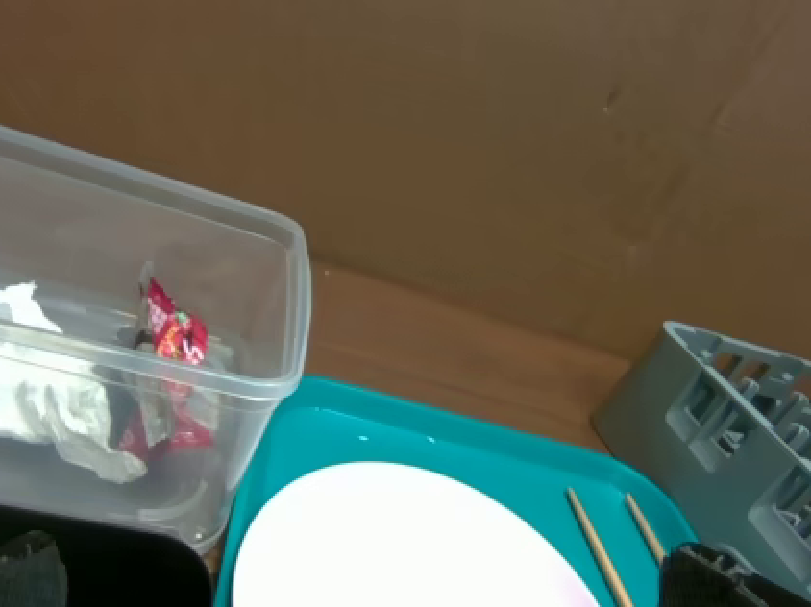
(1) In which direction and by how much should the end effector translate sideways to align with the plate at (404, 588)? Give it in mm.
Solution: 19 mm to the right to line up with the plate at (404, 588).
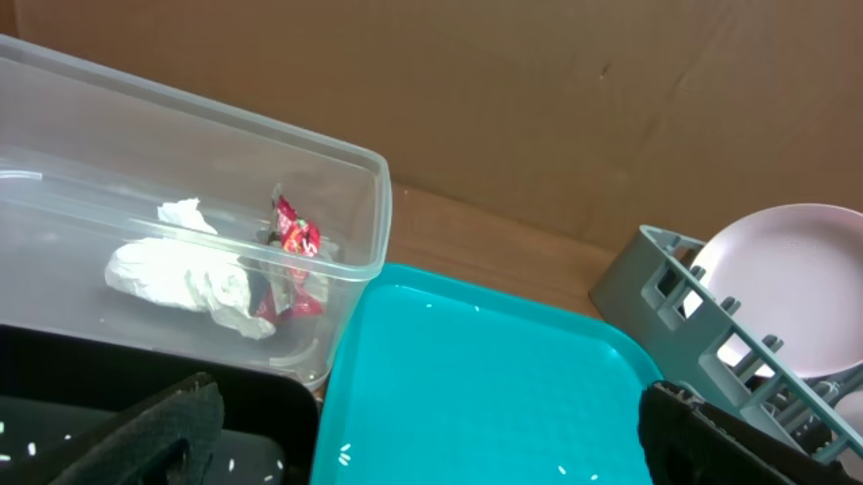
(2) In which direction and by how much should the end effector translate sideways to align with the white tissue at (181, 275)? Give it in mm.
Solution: 160 mm to the left to line up with the white tissue at (181, 275).
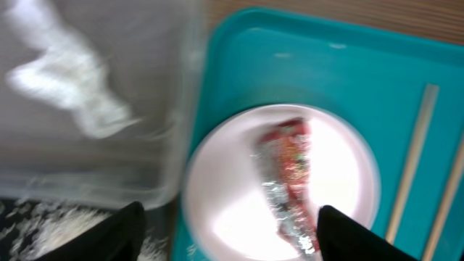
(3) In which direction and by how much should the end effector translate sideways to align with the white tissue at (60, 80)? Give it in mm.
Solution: 140 mm to the left to line up with the white tissue at (60, 80).
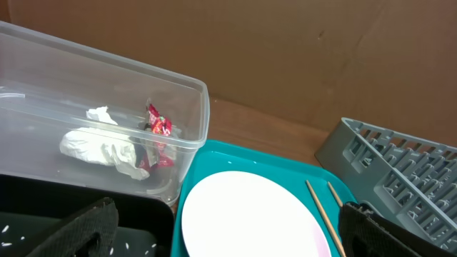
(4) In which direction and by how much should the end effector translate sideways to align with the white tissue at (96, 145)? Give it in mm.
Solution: 161 mm to the left to line up with the white tissue at (96, 145).
